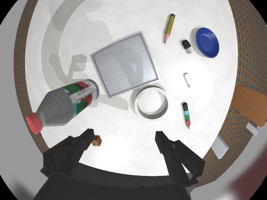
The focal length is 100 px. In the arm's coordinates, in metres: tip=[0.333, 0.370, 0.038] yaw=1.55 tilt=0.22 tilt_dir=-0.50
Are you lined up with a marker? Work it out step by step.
Marker: at (186, 114)
Spot straight below the gripper: (131, 106)
Offset right in the picture: about 0.156 m
Offset up in the picture: about -0.008 m
Picture right, in the arm's axes = (cos(yaw), sin(yaw)) = (cos(1.55), sin(1.55)) = (0.021, 1.000)
Picture up, in the arm's axes = (-sin(yaw), cos(yaw)) = (-1.000, 0.021)
Move = offset right * picture right + offset up * picture up = 0.156 * (0.021, 1.000) + (-0.008) * (-1.000, 0.021) = (0.011, 0.156) m
Target = tip + move = (0.333, 0.370) + (0.011, 0.156) = (0.344, 0.526) m
Distance to move = sqrt(0.011^2 + 0.156^2) = 0.156 m
Lined up (within 0.02 m)? 0.156 >= 0.02, so no
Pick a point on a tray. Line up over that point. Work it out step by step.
Tray: at (125, 65)
Spot straight below the gripper: (131, 106)
Offset right in the picture: about -0.018 m
Offset up in the picture: about 0.109 m
Picture right, in the arm's axes = (cos(yaw), sin(yaw)) = (cos(1.55), sin(1.55)) = (0.021, 1.000)
Picture up, in the arm's axes = (-sin(yaw), cos(yaw)) = (-1.000, 0.021)
Move = offset right * picture right + offset up * picture up = -0.018 * (0.021, 1.000) + 0.109 * (-1.000, 0.021) = (-0.109, -0.016) m
Target = tip + move = (0.333, 0.370) + (-0.109, -0.016) = (0.224, 0.354) m
Distance to move = sqrt((-0.109)^2 + (-0.016)^2) = 0.110 m
Lined up before the move (within 0.02 m)? 0.110 >= 0.02, so no
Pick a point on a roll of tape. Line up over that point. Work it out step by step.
Roll of tape: at (154, 116)
Spot straight below the gripper: (131, 106)
Offset right in the picture: about 0.063 m
Offset up in the picture: about -0.020 m
Picture right, in the arm's axes = (cos(yaw), sin(yaw)) = (cos(1.55), sin(1.55)) = (0.021, 1.000)
Picture up, in the arm's axes = (-sin(yaw), cos(yaw)) = (-1.000, 0.021)
Move = offset right * picture right + offset up * picture up = 0.063 * (0.021, 1.000) + (-0.020) * (-1.000, 0.021) = (0.021, 0.063) m
Target = tip + move = (0.333, 0.370) + (0.021, 0.063) = (0.354, 0.433) m
Distance to move = sqrt(0.021^2 + 0.063^2) = 0.066 m
Lined up before the move (within 0.02 m)? 0.066 >= 0.02, so no
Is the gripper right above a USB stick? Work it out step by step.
USB stick: at (188, 80)
Spot straight below the gripper: (131, 106)
Offset right in the picture: about 0.144 m
Offset up in the picture: about 0.086 m
Picture right, in the arm's axes = (cos(yaw), sin(yaw)) = (cos(1.55), sin(1.55)) = (0.021, 1.000)
Picture up, in the arm's axes = (-sin(yaw), cos(yaw)) = (-1.000, 0.021)
Move = offset right * picture right + offset up * picture up = 0.144 * (0.021, 1.000) + 0.086 * (-1.000, 0.021) = (-0.083, 0.146) m
Target = tip + move = (0.333, 0.370) + (-0.083, 0.146) = (0.250, 0.516) m
Distance to move = sqrt((-0.083)^2 + 0.146^2) = 0.168 m
Lined up (within 0.02 m)? 0.168 >= 0.02, so no
